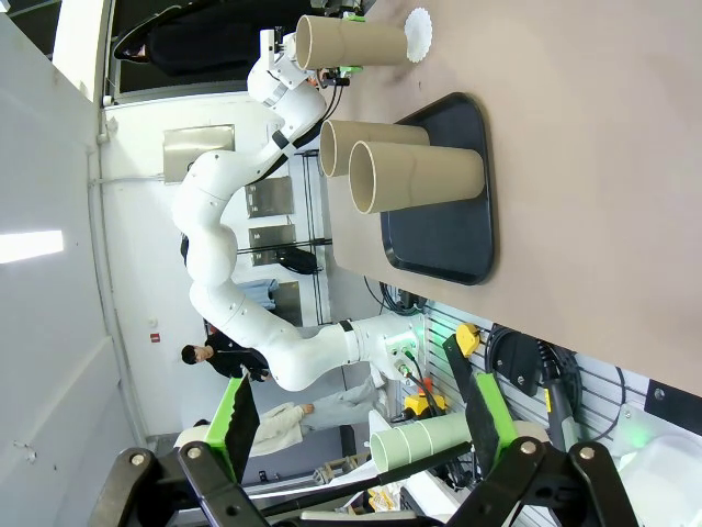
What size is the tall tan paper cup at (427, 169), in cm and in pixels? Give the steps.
Real size ≈ 16.9 cm
Edge pixels: (350, 179), (482, 162)
Size in pixels = sqrt((482 - 350)^2 + (179 - 162)^2) = 133 px
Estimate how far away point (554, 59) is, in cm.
33.2
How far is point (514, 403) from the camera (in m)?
0.683
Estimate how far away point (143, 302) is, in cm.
397.6
